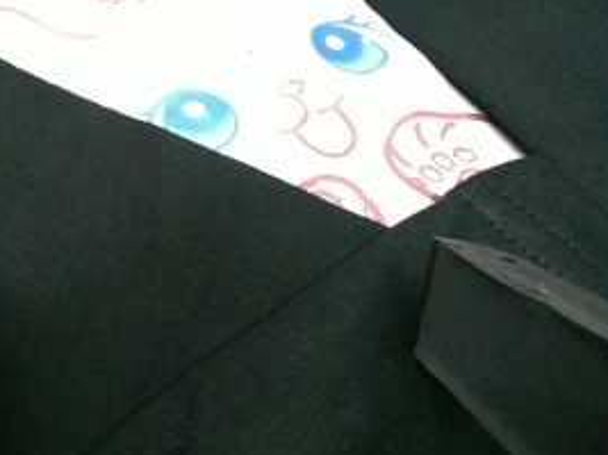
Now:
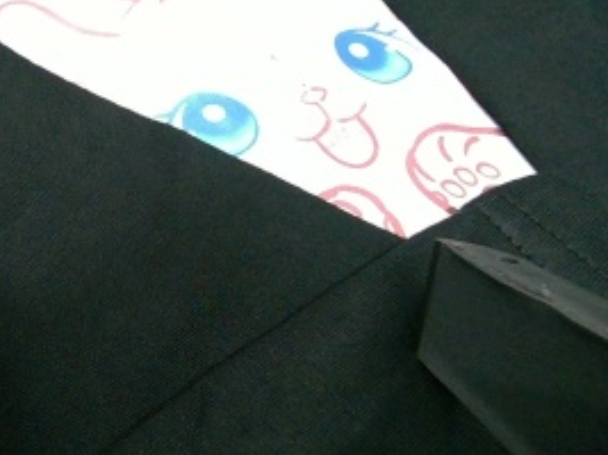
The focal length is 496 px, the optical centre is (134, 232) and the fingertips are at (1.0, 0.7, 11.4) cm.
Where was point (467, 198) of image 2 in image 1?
[445, 182]
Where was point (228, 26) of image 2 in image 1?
[207, 24]
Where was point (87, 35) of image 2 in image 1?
[68, 38]
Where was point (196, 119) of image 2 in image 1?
[177, 116]
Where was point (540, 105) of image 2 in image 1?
[517, 89]
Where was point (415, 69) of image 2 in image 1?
[391, 58]
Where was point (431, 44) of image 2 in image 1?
[406, 33]
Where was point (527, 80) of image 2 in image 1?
[502, 65]
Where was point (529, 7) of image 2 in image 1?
out of view
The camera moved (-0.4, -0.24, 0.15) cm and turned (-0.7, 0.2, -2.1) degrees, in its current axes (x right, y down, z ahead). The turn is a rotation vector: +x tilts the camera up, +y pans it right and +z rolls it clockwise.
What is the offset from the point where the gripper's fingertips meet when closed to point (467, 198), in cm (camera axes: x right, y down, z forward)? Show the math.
Same point in image 1: (445, 182)
Lens distortion: small
With the camera's turn undone = (445, 182) rotated by (0.7, -0.2, 2.1) degrees = (445, 187)
Disparity in x = 445 - 467 = -22 px
Pixels from centre = 445 - 134 = 311 px
Depth = (focal length * move right - pixels from centre * move ahead) / disparity = (496 * (-0.4) - 311 * 0.15) / (-22) = (-198.4 - 46.65) / (-22) = -245.05 / (-22) = 11.1 cm
Right of the camera = (x - centre x) * depth / focal length = (467 - 134) * 11.1 / 496 = 7.5 cm
Down from the camera = (y - centre y) * depth / focal length = (198 - 232) * 11.1 / 496 = -0.8 cm
From the fingertips = (right, down, depth) - fingertips = (7.5, -0.8, 11.1) - (1.0, 0.7, 11.4) = (6.5, -1.5, -0.3) cm
Between the fingers? no
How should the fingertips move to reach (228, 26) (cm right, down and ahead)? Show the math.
Same point in image 1: (207, 24)
Lens distortion: small
With the camera's turn undone = (207, 24) rotated by (0.7, -0.2, 2.1) degrees = (213, 20)
Disparity in x = 213 - 228 = -15 px
Pixels from centre = 213 - 134 = 79 px
Depth = (focal length * move right - pixels from centre * move ahead) / disparity = (496 * (-0.4) - 79 * 0.15) / (-15) = (-198.4 - 11.85) / (-15) = -210.25 / (-15) = 14.0 cm
Right of the camera = (x - centre x) * depth / focal length = (228 - 134) * 14.0 / 496 = 2.7 cm
Down from the camera = (y - centre y) * depth / focal length = (26 - 232) * 14.0 / 496 = -5.8 cm
From the fingertips = (right, down, depth) - fingertips = (2.7, -5.8, 14.0) - (1.0, 0.7, 11.4) = (1.7, -6.5, 2.6) cm
Between the fingers? no
